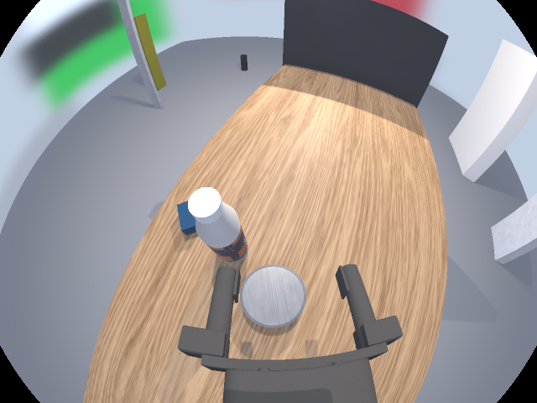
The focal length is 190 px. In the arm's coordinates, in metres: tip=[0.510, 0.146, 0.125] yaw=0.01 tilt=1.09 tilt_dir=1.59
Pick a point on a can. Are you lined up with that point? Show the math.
Can: pixel (273, 295)
Spot straight below the gripper: (280, 285)
Offset right in the image ≈ -0.009 m
Offset up in the image ≈ -0.014 m
Image right, in the arm's axes = (cos(yaw), sin(yaw)) = (cos(0.01), sin(0.01)) = (1.000, 0.010)
Image up, in the arm's axes = (-sin(yaw), cos(yaw)) = (-0.010, 1.000)
Move = offset right · image right + offset up · image up = -0.009 · (1.000, 0.010) + (-0.014) · (-0.010, 1.000) = (-0.009, -0.014) m
Goal = tip + move = (0.510, 0.146) + (-0.009, -0.014) = (0.501, 0.132) m
Length of the move = √((-0.009)² + (-0.014)²) = 0.017 m
Lined up (within 0.02 m)? 0.017 < 0.02, so yes
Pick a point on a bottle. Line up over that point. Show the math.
Bottle: pixel (218, 225)
Spot straight below the gripper: (280, 285)
Offset right in the image ≈ -0.061 m
Offset up in the image ≈ 0.046 m
Image right, in the arm's axes = (cos(yaw), sin(yaw)) = (cos(0.01), sin(0.01)) = (1.000, 0.010)
Image up, in the arm's axes = (-sin(yaw), cos(yaw)) = (-0.010, 1.000)
Move = offset right · image right + offset up · image up = -0.061 · (1.000, 0.010) + 0.046 · (-0.010, 1.000) = (-0.061, 0.045) m
Goal = tip + move = (0.510, 0.146) + (-0.061, 0.045) = (0.449, 0.191) m
Length of the move = √((-0.061)² + 0.045²) = 0.076 m
Lined up to begin with (within 0.02 m)? 0.076 ≥ 0.02, so no
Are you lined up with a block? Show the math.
Block: pixel (186, 219)
Spot straight below the gripper: (280, 285)
Offset right in the image ≈ -0.146 m
Offset up in the image ≈ 0.095 m
Image right, in the arm's axes = (cos(yaw), sin(yaw)) = (cos(0.01), sin(0.01)) = (1.000, 0.010)
Image up, in the arm's axes = (-sin(yaw), cos(yaw)) = (-0.010, 1.000)
Move = offset right · image right + offset up · image up = -0.146 · (1.000, 0.010) + 0.095 · (-0.010, 1.000) = (-0.147, 0.094) m
Goal = tip + move = (0.510, 0.146) + (-0.147, 0.094) = (0.363, 0.240) m
Length of the move = √((-0.147)² + 0.094²) = 0.174 m
Lined up (within 0.02 m)? 0.174 ≥ 0.02, so no
